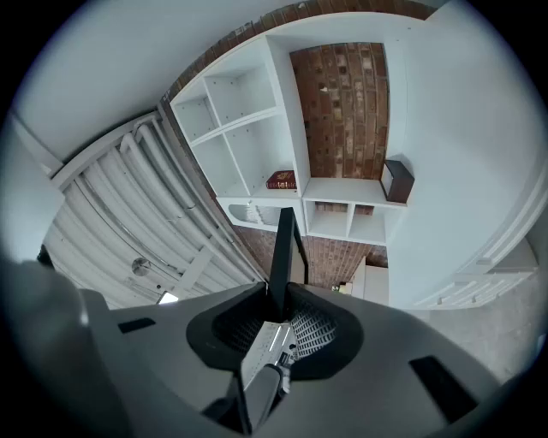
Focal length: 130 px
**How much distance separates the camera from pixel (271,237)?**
Approx. 165.5 centimeters.

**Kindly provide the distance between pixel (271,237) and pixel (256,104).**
Approx. 139.2 centimeters.

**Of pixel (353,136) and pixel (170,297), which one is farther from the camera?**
Pixel (170,297).

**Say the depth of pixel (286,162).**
Approx. 77.9 centimeters.

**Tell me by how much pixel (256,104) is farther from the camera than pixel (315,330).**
Approx. 50.6 centimeters.

